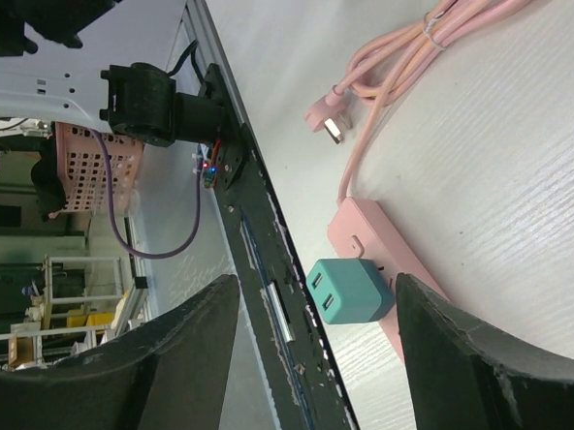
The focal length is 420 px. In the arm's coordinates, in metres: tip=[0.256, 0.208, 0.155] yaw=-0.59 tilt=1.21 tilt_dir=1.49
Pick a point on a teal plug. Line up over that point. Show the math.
Teal plug: at (351, 294)
Where the gripper would land: (523, 273)
Offset right in the image ≈ -0.078 m
Offset up in the image ≈ -0.014 m
Image right, in the arm's axes = (cos(yaw), sin(yaw)) = (cos(-0.59), sin(-0.59)) = (0.831, -0.556)
Image up, in the arm's axes = (-sin(yaw), cos(yaw)) = (0.556, 0.831)
Move = offset right · image right + offset up · image up = -0.078 · (0.831, -0.556) + (-0.014) · (0.556, 0.831) = (-0.073, 0.032) m
New position = tip + move = (0.256, 0.208) + (-0.073, 0.032) = (0.183, 0.240) m
Length of the move = √((-0.073)² + 0.032²) = 0.080 m
Lined up to begin with (within 0.02 m)? 0.080 ≥ 0.02, so no
